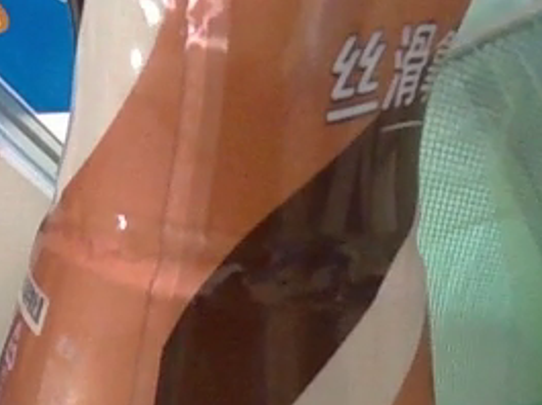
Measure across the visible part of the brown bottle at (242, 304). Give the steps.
Actual size ~ 3.6 cm
Edge pixels: (23, 293), (424, 314)
Apparent size = sqrt((424 - 23)**2 + (314 - 293)**2) = 402 px
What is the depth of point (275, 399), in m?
0.065
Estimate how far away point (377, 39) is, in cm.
6.2
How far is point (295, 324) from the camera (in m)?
0.065
